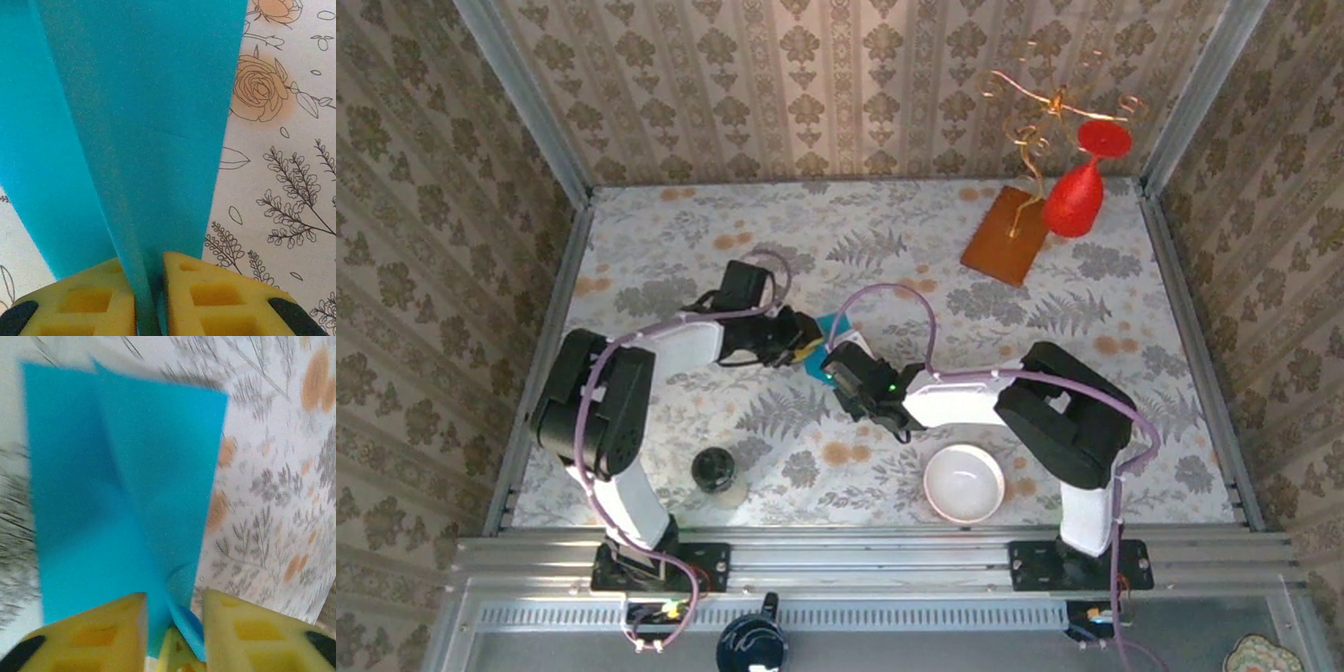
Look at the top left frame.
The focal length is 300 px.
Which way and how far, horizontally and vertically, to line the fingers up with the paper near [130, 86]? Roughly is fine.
0.01 meters left, 0.05 meters up

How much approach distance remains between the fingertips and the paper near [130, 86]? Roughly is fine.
around 0.03 meters

